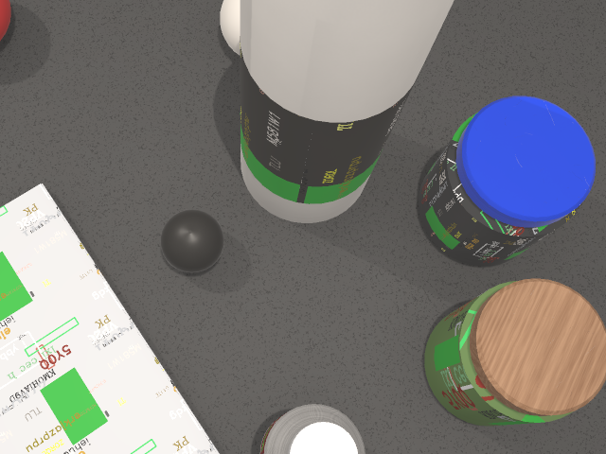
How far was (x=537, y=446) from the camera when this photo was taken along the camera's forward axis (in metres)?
0.442

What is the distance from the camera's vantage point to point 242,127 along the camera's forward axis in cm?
40.3

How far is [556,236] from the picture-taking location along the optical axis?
484 millimetres

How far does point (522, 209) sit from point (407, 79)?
4.59 inches

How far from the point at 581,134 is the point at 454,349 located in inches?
5.49

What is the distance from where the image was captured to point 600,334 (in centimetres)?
36.1

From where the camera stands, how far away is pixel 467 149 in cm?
39.2

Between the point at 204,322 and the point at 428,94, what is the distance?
225mm

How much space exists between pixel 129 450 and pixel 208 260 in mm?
120

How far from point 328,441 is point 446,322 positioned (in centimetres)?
14.1

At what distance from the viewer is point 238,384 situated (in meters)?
0.438

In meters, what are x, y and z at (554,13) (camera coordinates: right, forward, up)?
(0.187, 0.536, 0.159)

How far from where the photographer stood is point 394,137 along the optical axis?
49.6 centimetres

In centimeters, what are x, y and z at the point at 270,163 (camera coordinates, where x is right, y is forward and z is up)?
(-1.8, 39.4, 3.6)

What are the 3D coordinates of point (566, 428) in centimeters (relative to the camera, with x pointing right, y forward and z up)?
(16.4, 44.7, -12.6)

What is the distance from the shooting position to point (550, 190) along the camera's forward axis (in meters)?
0.389

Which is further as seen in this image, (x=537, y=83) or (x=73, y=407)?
(x=537, y=83)

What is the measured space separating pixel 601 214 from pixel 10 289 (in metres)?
0.391

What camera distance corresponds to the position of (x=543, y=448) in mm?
442
